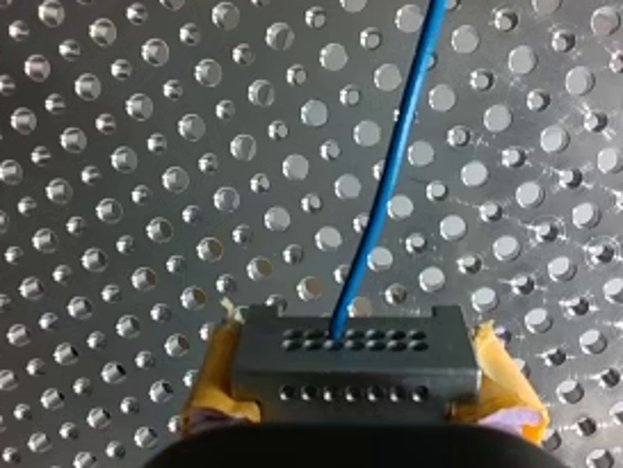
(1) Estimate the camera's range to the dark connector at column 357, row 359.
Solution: Around 0.121 meters.
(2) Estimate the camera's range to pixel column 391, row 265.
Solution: Around 0.246 meters.
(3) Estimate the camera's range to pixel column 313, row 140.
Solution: Around 0.244 meters.
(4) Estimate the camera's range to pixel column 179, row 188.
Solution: Around 0.255 meters.
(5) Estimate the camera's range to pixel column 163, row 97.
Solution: Around 0.250 meters.
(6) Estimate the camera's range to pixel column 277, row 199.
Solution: Around 0.249 meters.
